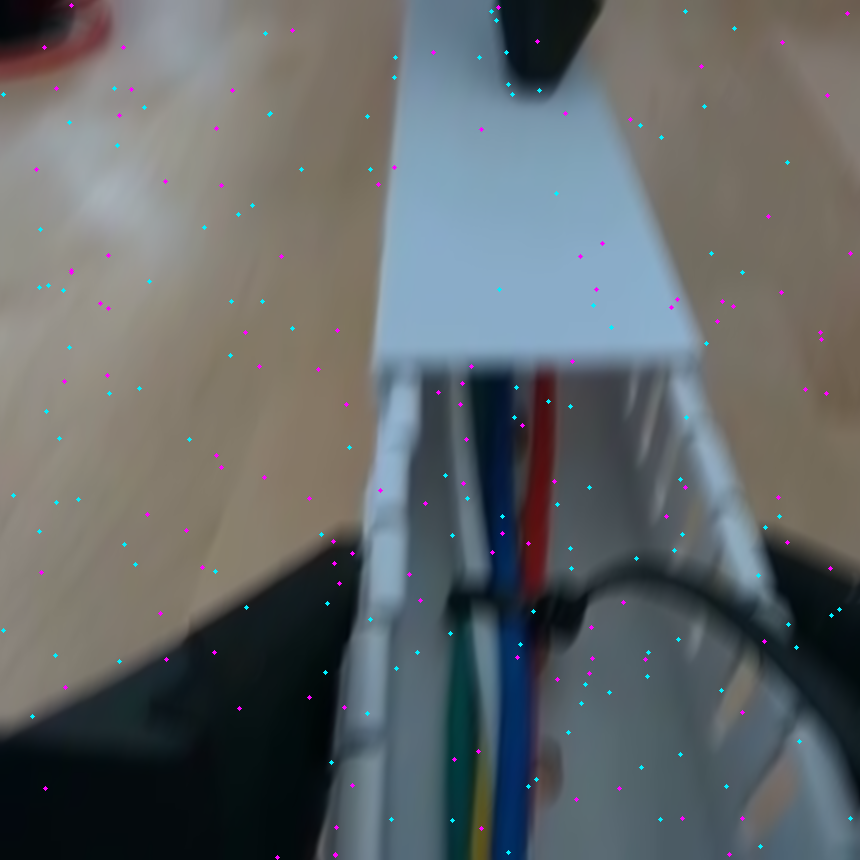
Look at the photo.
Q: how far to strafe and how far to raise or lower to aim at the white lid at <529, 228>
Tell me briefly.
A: Roughly 0.004m left and 0.043m up.
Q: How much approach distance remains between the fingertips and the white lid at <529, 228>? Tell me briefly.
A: 0.050m.
